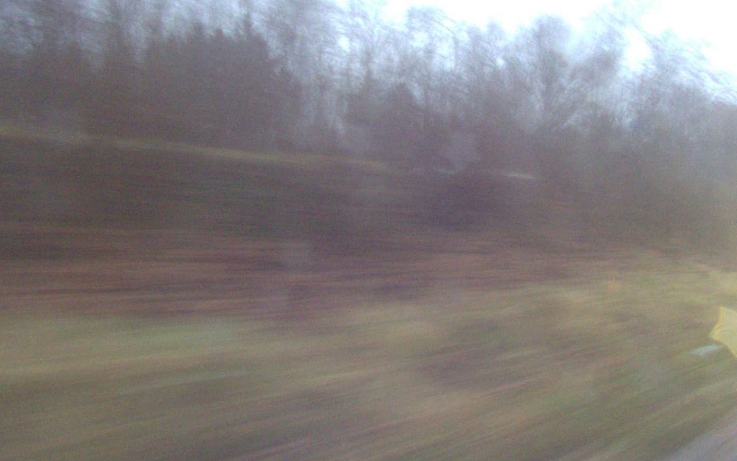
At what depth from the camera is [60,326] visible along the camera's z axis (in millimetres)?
4020

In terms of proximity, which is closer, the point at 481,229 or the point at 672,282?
the point at 481,229

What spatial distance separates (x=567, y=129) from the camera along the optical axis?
11.5 metres

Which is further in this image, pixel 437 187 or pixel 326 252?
pixel 437 187

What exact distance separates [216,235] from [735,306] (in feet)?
37.0

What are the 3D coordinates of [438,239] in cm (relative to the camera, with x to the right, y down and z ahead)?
(114, 14, 833)

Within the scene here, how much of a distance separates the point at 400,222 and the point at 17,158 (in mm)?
4947

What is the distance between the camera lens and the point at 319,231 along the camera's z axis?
6935 mm

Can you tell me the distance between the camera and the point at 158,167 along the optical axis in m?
5.70

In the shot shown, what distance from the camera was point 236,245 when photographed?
6.05 meters

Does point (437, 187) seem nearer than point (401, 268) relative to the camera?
No

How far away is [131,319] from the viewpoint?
4.51 m

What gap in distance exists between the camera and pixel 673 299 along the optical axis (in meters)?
9.88

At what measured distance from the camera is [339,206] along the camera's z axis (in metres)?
7.07

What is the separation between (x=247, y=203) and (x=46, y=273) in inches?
108

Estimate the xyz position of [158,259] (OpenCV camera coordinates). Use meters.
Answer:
(-2.13, 0.29, 5.35)

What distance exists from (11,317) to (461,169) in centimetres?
634

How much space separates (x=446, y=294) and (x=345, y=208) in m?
1.88

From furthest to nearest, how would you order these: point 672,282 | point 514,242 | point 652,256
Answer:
point 652,256
point 672,282
point 514,242

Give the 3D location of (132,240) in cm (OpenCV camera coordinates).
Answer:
(-241, 10, 539)

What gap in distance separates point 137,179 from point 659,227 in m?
14.5

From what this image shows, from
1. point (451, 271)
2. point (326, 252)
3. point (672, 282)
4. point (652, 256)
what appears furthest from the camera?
point (652, 256)

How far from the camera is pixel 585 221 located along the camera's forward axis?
13.0m
